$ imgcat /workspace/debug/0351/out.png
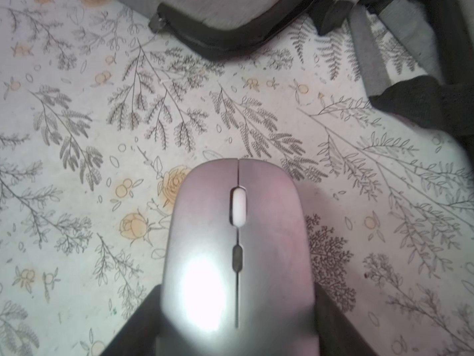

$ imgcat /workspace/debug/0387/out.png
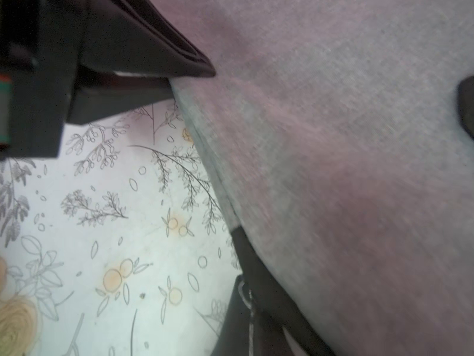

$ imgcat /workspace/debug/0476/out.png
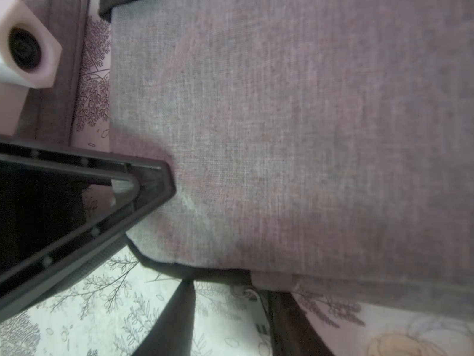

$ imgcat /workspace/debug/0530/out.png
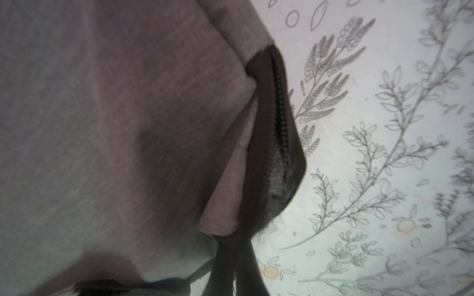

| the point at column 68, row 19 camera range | 67 mm |
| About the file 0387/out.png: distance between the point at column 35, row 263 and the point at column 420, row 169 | 233 mm |
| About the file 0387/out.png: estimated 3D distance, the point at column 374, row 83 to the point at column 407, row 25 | 46 mm |
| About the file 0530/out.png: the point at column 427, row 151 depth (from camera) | 87 mm |
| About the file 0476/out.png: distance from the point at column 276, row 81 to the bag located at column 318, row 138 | 27 mm |
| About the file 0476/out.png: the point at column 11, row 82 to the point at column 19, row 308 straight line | 90 mm |
